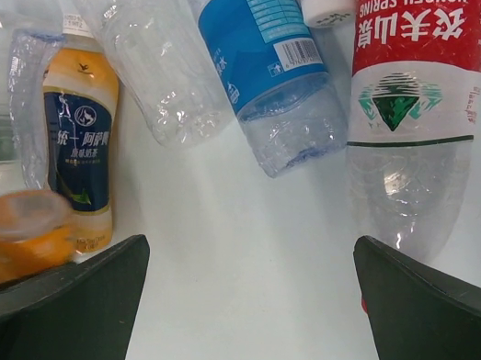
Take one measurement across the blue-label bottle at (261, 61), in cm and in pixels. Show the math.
Physical span ≈ 5.8 cm
Endpoints: (221, 79), (313, 40)
Span in pixels = √((313 − 221)² + (79 − 40)²) = 100 px
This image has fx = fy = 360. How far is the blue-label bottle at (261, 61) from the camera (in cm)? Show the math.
Distance from the camera = focal length × physical span ÷ span in pixels = 360 × 5.8 ÷ 100 = 20.9 cm
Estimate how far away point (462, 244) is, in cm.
21.8
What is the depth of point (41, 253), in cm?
24.4
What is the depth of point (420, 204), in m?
0.178
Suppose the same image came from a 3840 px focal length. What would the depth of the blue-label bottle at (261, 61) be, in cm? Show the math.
Distance from the camera = focal length × physical span ÷ span in pixels = 3840 × 5.8 ÷ 100 = 222.7 cm
